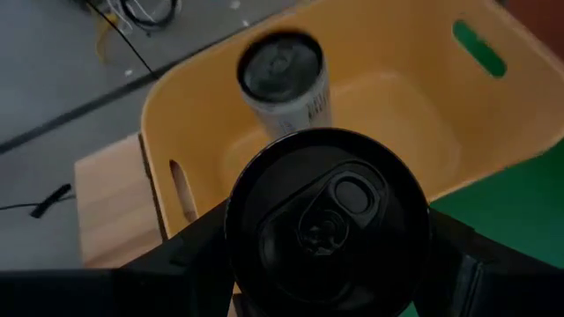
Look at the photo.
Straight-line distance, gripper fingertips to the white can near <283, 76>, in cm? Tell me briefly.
The gap from the gripper tips to the white can near <283, 76> is around 9.1 centimetres.
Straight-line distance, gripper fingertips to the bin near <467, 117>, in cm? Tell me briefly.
The gap from the gripper tips to the bin near <467, 117> is around 23.0 centimetres.
